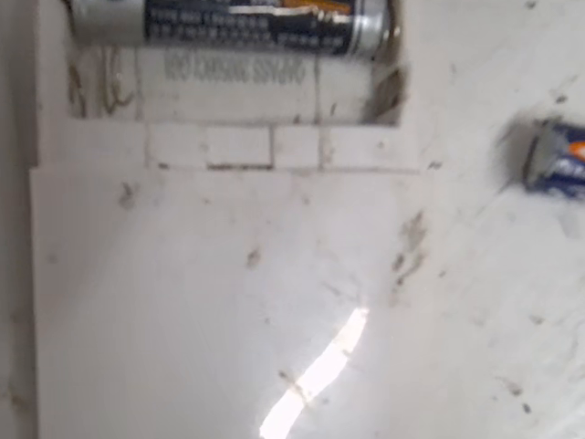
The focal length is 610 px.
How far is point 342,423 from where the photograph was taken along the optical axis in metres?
0.079

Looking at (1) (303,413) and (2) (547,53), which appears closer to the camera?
(1) (303,413)

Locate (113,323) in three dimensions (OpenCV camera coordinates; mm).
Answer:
(-23, 12, 75)

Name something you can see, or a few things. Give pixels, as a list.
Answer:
- remote control [222, 366]

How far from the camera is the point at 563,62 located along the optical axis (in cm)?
10.0

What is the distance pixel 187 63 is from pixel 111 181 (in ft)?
0.070

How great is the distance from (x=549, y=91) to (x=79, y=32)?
0.224 ft

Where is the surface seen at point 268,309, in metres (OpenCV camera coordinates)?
(-0.003, 0.011, 0.079)

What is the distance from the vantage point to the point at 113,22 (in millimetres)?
86

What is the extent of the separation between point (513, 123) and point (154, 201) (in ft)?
0.183

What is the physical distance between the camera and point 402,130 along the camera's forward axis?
8.8 centimetres

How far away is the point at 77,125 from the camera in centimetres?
7.9

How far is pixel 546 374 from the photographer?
9.6cm

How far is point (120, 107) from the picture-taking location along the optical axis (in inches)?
3.50

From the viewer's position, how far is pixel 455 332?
98 mm
